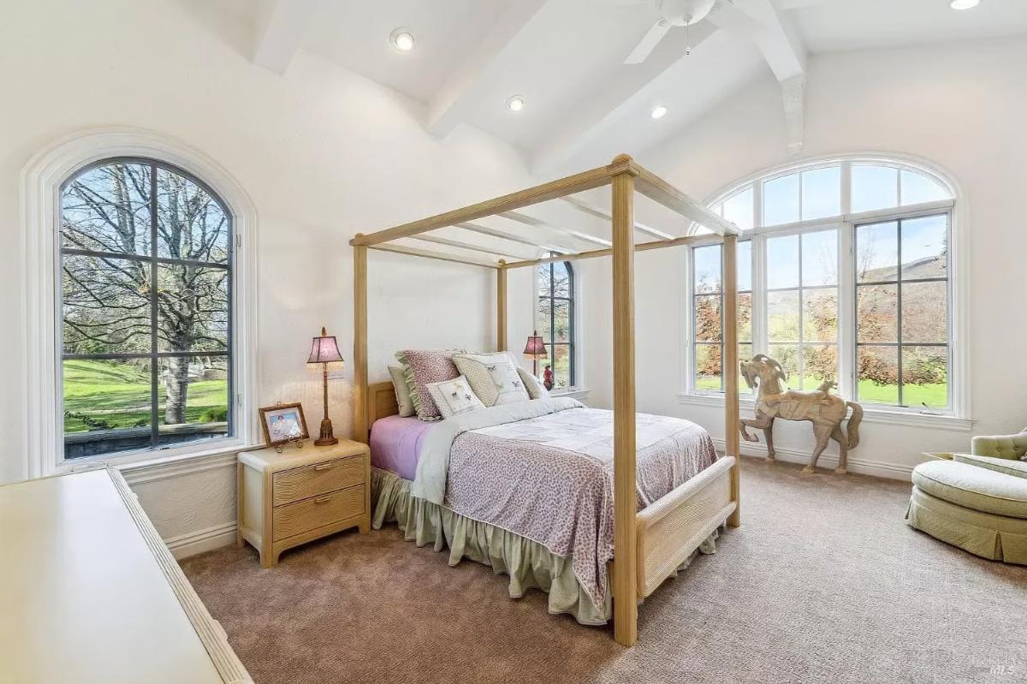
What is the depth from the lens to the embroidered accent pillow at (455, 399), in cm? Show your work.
Edges: (426, 385), (484, 407)
True size parallel to the image plane ≈ 41.5 cm
Size in the image = √((484 − 426)² + (407 − 385)²) = 62 px
Focal length ≈ 450 px
Distance = focal length × true size ÷ size in the image = 450 × 41.5 ÷ 62 = 301.2 cm
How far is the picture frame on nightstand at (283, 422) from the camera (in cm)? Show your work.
Edges: (262, 429), (306, 420)
True size parallel to the image plane ≈ 27.6 cm
Size in the image = √((306 − 262)² + (429 − 420)²) = 45 px
Distance = focal length × true size ÷ size in the image = 450 × 27.6 ÷ 45 = 276.0 cm
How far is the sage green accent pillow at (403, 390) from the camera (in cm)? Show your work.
Edges: (395, 363), (407, 417)
True size parallel to the image plane ≈ 39.0 cm
Size in the image = √((407 − 395)² + (417 − 363)²) = 55 px
Distance = focal length × true size ÷ size in the image = 450 × 39.0 ÷ 55 = 319.1 cm
